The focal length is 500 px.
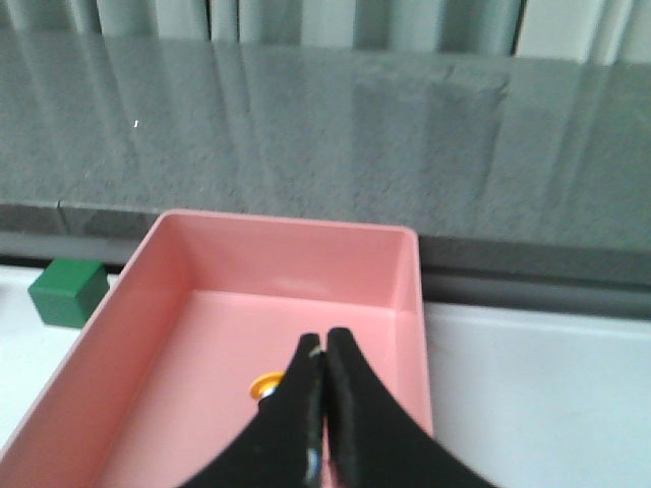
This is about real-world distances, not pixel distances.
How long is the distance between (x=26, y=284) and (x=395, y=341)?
39.7 centimetres

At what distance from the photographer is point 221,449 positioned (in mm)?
384

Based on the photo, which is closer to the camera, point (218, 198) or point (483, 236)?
point (483, 236)

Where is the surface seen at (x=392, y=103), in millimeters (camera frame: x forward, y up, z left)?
(753, 197, -95)

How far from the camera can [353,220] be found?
1.599 feet

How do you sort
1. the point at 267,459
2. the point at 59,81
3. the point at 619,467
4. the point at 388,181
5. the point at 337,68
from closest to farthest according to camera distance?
the point at 267,459
the point at 619,467
the point at 388,181
the point at 59,81
the point at 337,68

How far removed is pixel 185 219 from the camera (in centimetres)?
47.2

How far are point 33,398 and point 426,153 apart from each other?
1.575 feet

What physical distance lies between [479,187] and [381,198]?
0.113 metres

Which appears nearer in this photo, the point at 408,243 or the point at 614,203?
the point at 408,243

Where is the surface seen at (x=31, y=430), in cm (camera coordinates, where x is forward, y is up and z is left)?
(29.7, -11.7, 17.7)

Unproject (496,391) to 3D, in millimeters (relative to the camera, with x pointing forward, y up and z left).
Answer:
(441, -140, -147)

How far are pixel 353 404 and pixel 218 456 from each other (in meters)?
0.023

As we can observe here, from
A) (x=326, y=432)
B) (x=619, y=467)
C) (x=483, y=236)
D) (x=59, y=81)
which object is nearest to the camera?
(x=326, y=432)

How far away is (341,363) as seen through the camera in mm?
96

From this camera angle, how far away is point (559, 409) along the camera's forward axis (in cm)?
42.9

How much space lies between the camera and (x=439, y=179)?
559 millimetres

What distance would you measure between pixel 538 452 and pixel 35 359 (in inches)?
17.43

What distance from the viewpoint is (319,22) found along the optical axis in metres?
1.029

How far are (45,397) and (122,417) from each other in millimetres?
101

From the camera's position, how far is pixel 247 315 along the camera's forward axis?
50.0 cm

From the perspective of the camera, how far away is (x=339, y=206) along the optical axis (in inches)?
19.95

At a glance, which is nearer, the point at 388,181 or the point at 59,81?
the point at 388,181
